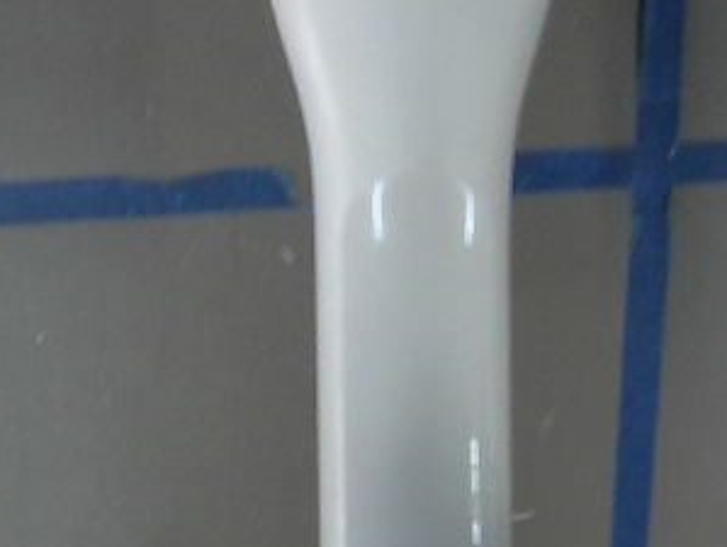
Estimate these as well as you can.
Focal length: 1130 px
Compute the depth of the spot at 682,344 in camera coordinates. Answer: 10.8 inches
How far is the spot at 390,390 from me, looking through this camera? Answer: 5.1 inches
The spot at 419,353 — depth? Answer: 5.1 inches
How far off is the spot at 419,353 from the spot at 682,344? Answer: 6.4 inches
How far is the spot at 258,15 from me, looking through this camera? Answer: 9.5 inches
How much distance separates the camera from the spot at 531,278? Answer: 10.5 inches
